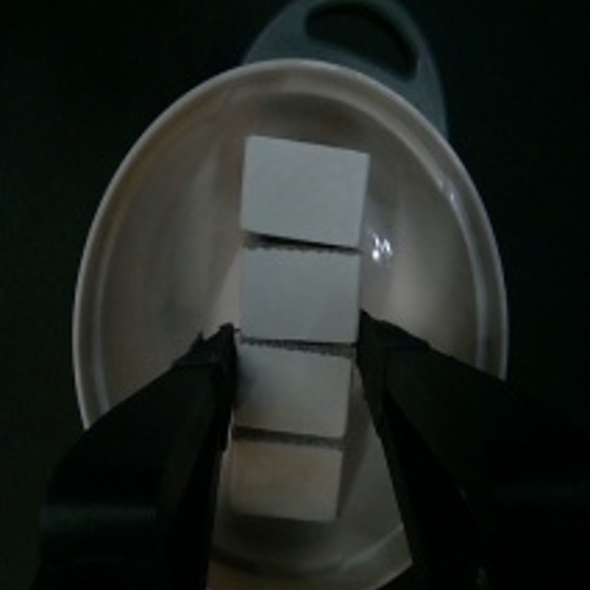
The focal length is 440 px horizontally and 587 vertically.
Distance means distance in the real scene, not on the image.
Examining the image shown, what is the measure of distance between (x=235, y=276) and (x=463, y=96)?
0.092 meters

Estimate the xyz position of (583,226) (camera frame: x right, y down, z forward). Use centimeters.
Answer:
(10.3, -1.8, 15.9)

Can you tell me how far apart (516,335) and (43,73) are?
7.21 inches

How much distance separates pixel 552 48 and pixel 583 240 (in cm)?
5.2

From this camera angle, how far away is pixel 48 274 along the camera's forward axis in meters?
0.156

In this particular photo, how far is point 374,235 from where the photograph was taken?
15.2cm

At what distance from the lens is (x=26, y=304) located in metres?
0.157

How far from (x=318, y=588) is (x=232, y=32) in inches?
5.34

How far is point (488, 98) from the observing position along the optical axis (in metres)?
0.151

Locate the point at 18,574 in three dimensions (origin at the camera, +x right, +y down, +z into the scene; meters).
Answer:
(-0.113, 0.085, 0.173)

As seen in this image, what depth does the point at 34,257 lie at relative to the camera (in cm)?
15.5

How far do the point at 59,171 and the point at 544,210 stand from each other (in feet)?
0.566

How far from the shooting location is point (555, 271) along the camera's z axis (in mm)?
161

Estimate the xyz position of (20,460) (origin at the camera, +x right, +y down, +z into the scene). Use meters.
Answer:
(-0.107, 0.049, 0.166)

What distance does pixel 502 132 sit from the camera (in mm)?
153

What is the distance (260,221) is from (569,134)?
11.2 centimetres

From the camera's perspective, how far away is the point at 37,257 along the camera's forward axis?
0.155m

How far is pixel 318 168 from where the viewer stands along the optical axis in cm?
12.5
